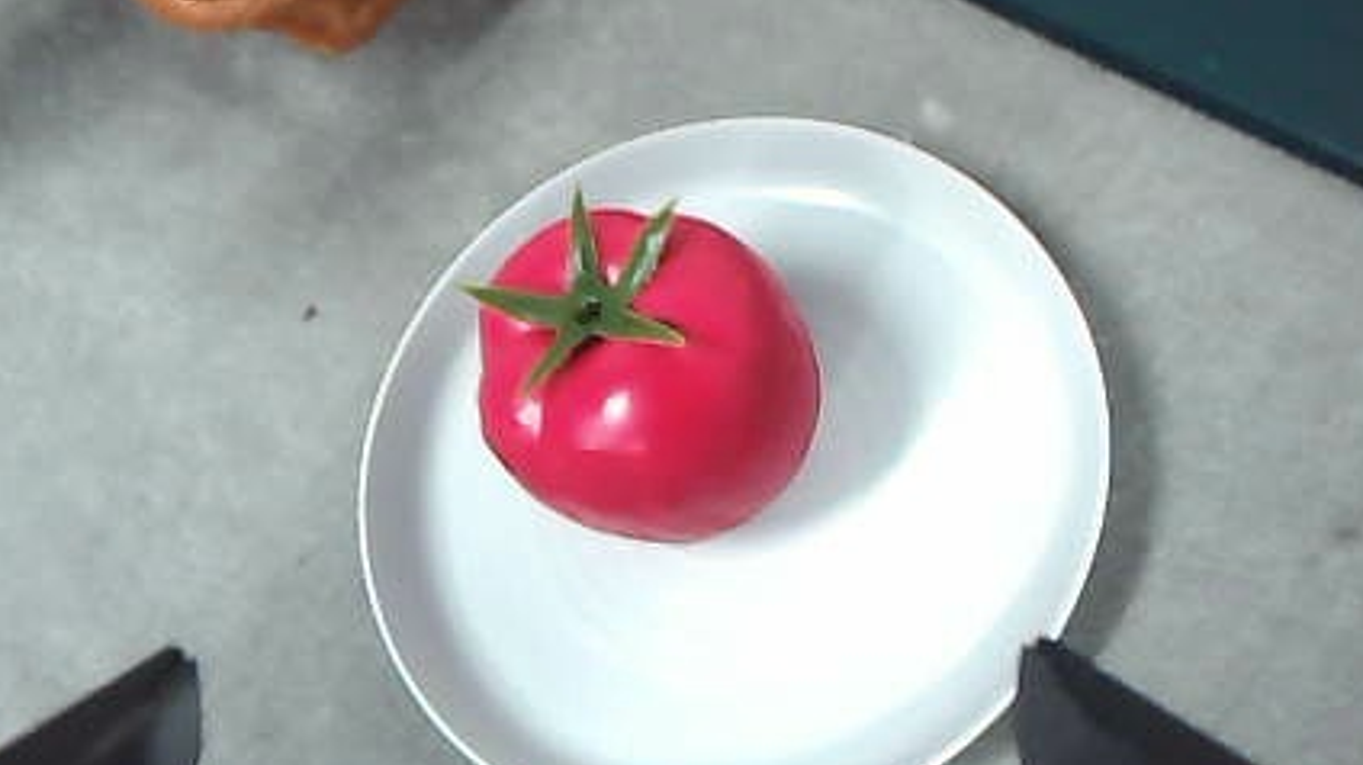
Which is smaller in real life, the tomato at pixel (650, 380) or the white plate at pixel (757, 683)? the tomato
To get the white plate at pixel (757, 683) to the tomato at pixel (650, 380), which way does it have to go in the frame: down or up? up
